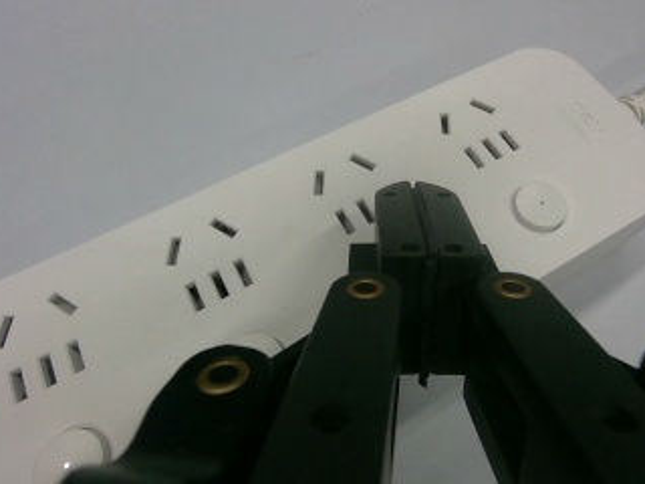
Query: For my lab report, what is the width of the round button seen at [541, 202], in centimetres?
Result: Approximately 1.5 centimetres.
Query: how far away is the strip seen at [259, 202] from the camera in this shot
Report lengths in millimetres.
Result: Around 120 millimetres.
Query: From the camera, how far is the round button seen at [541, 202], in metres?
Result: Around 0.121 metres.
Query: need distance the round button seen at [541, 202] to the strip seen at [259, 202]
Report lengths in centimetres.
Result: Best guess: 7.8 centimetres.
